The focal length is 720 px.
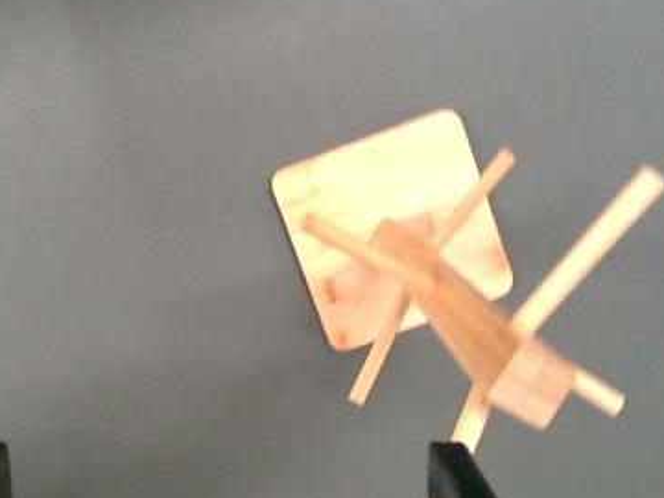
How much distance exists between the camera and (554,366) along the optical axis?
267 millimetres

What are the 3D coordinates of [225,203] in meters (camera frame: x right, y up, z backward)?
(-0.089, 0.038, -0.586)

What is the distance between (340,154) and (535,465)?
12.69 inches

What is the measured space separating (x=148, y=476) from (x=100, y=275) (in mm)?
184

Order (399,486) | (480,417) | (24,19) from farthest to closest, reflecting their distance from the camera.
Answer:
(399,486) > (24,19) > (480,417)

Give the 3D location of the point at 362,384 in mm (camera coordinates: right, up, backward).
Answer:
(18, -84, -453)

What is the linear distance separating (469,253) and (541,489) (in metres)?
0.223

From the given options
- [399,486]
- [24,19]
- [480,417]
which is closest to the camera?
[480,417]

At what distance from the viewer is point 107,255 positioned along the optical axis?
585mm

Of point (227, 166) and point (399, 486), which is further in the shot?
point (399, 486)

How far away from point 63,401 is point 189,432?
0.112m

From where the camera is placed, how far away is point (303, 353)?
0.615 m

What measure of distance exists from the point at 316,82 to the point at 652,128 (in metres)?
0.277

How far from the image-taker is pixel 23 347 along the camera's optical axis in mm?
591

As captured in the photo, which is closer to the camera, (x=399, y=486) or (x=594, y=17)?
(x=594, y=17)

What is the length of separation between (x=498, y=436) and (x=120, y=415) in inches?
12.90

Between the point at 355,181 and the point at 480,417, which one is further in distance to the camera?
the point at 355,181

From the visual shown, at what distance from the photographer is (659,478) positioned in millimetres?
663

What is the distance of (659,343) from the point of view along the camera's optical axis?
641 mm

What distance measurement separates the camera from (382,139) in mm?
579

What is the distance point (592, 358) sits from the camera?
0.638m

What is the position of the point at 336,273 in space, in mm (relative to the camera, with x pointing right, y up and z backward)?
(2, -20, -594)

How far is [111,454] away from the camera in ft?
2.017
